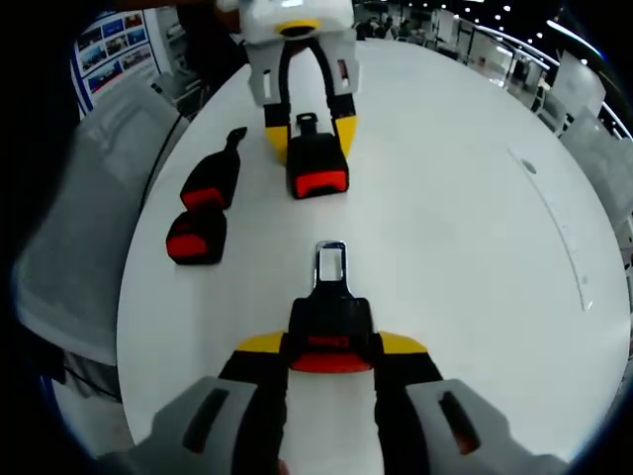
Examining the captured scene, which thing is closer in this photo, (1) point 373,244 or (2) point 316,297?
(2) point 316,297

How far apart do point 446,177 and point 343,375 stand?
0.697ft

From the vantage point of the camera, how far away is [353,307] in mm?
114

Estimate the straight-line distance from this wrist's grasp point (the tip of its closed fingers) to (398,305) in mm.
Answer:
53

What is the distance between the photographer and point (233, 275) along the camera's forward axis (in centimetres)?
15.4

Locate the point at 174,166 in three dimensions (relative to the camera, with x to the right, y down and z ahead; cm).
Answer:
(-22.0, -11.3, 23.8)

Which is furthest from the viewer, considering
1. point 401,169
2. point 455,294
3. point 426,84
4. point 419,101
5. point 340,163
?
point 426,84

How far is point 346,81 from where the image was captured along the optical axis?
0.140 m

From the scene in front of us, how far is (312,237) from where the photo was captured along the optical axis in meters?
0.166

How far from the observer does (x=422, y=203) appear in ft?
0.579

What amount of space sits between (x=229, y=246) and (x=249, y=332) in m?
0.075

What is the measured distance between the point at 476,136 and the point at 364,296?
1.056ft

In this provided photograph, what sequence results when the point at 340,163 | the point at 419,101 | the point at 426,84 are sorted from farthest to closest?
the point at 426,84, the point at 419,101, the point at 340,163

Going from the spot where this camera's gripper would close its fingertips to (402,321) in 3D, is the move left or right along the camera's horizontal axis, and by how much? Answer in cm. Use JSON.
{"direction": "right", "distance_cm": 5.0}

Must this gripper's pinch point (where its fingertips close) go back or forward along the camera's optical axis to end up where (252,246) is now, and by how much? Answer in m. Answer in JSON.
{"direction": "forward", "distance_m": 0.039}

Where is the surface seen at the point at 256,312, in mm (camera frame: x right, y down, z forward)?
(-48, 50, 139)

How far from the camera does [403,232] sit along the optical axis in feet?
0.535

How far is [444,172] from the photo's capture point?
19.6cm

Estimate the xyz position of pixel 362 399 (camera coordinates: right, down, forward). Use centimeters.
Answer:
(2.5, 10.1, 10.6)

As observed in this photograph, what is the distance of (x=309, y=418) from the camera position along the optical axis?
0.101 metres

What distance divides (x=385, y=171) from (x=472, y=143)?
0.178 meters

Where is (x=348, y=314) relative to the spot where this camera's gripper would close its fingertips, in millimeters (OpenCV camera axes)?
(10, -22, -14)

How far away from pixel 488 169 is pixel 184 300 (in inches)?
14.55

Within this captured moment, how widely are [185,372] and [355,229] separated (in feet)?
0.603

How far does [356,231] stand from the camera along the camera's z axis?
0.545 ft

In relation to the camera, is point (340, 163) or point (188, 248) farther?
point (340, 163)
